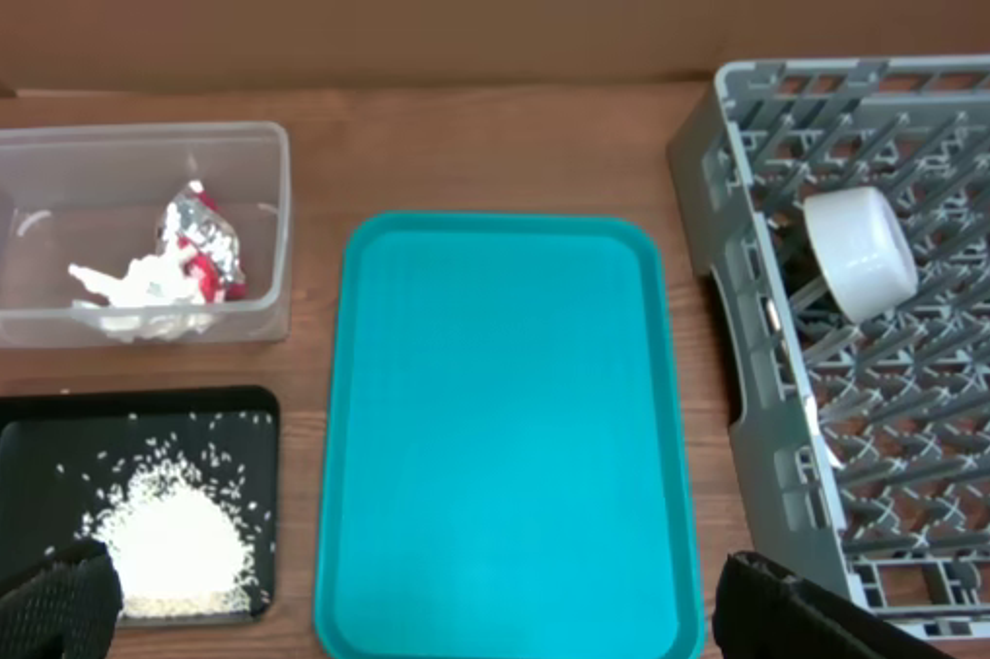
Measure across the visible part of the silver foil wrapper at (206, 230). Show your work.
Physical span: about 8.6 cm
Opposite edges: (170, 202), (239, 256)
Span in pixels = sqrt((239 - 170)^2 + (256 - 202)^2) = 88 px
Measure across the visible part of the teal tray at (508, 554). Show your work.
Physical span: about 30.4 cm
Opposite edges: (327, 441), (680, 454)
Span in pixels = sqrt((680 - 327)^2 + (454 - 441)^2) = 353 px
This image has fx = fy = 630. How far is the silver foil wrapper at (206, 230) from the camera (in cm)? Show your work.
Depth = focal length * physical span / span in pixels = 630 * 8.6 / 88 = 61.6 cm
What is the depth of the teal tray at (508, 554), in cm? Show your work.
Depth = focal length * physical span / span in pixels = 630 * 30.4 / 353 = 54.3 cm
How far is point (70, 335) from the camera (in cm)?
55.6
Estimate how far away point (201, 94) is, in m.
0.711
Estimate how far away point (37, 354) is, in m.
0.589
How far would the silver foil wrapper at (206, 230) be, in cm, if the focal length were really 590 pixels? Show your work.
Depth = focal length * physical span / span in pixels = 590 * 8.6 / 88 = 57.7 cm
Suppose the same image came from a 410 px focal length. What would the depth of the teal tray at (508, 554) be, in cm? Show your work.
Depth = focal length * physical span / span in pixels = 410 * 30.4 / 353 = 35.3 cm
